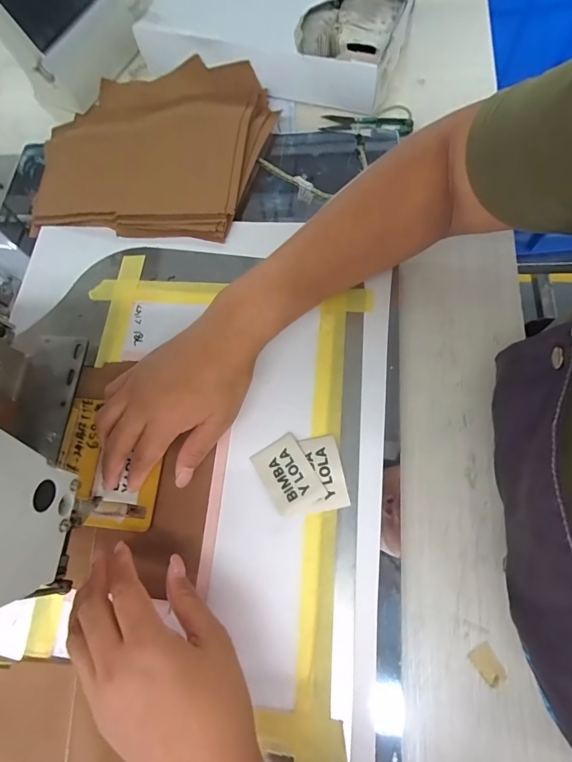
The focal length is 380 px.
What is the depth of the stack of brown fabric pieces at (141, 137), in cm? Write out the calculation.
Opposite edges: (44, 148), (263, 148)
Real span ≈ 26.0 cm
Span in pixels = 263 − 44 = 219 px
Depth = focal length × real span / span in pixels = 380 × 26.0 / 219 = 45.1 cm
